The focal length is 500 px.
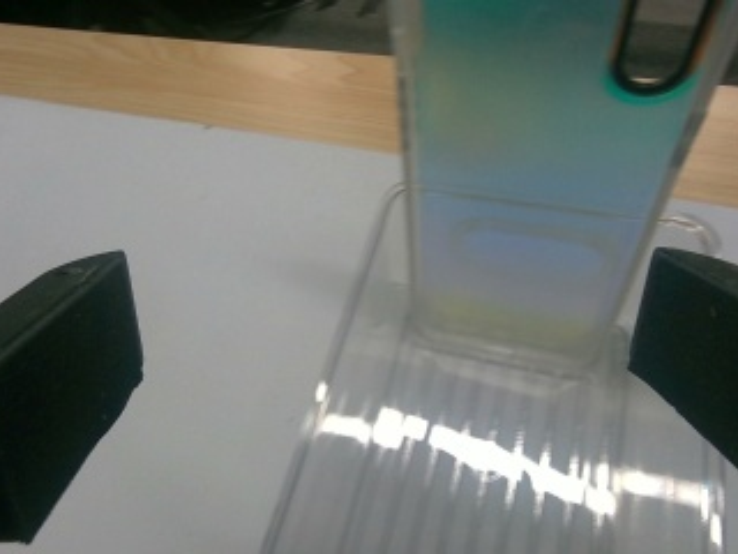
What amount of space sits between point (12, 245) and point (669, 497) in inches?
13.95

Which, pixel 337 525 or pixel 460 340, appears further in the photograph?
pixel 460 340

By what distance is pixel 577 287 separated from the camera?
7.11 inches

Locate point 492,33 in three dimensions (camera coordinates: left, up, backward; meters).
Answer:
(-0.029, 0.058, -0.120)

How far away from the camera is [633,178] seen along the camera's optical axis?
0.141 metres

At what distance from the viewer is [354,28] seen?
3.776ft

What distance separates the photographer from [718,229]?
0.742 feet

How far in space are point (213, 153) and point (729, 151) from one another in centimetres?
28.8

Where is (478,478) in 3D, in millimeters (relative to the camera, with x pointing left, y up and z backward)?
(-41, -76, -189)

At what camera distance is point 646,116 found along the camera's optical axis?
127mm

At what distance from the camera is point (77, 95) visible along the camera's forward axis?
39.1 cm

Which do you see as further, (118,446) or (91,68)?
(91,68)

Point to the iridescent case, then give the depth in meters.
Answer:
[540, 148], 0.141 meters

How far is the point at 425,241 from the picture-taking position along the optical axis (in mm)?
184

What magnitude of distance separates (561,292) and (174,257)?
19.6cm

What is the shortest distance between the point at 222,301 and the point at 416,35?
0.547 feet

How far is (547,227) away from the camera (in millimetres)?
163

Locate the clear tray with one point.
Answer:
(485, 460)

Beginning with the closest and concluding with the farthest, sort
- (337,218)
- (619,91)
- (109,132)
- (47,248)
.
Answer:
(619,91) → (337,218) → (47,248) → (109,132)
